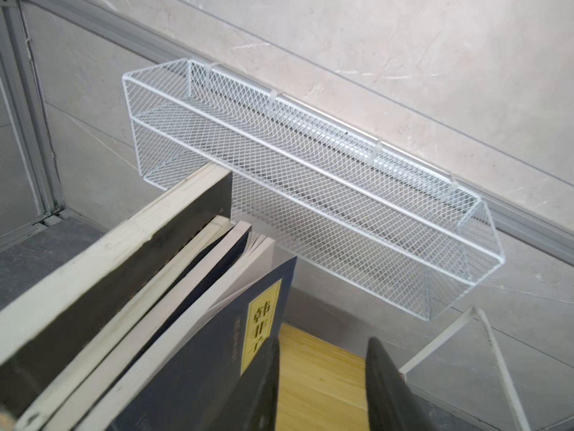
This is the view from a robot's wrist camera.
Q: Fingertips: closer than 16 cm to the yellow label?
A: Yep.
